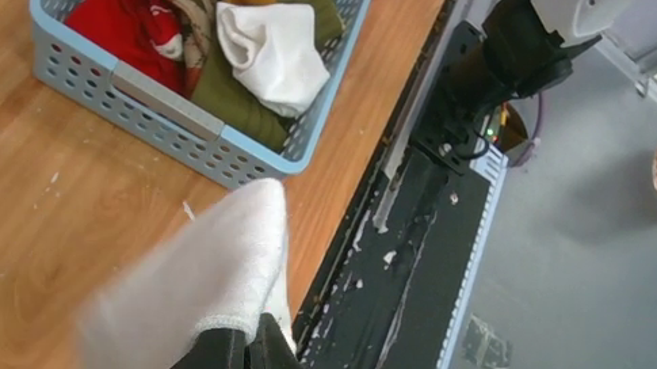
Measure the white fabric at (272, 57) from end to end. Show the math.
Physical span ≈ 7.7 cm
Edges: (272, 4), (272, 110)
Apparent span = 110 − 4 = 106 px
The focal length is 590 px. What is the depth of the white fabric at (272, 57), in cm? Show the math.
Distance from the camera = focal length × physical span ÷ apparent span = 590 × 7.7 ÷ 106 = 42.9 cm
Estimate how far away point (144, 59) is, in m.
0.432
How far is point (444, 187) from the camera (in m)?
0.582
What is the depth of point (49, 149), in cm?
42.5
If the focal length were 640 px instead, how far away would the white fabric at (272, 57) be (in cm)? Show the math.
Distance from the camera = focal length × physical span ÷ apparent span = 640 × 7.7 ÷ 106 = 46.5 cm
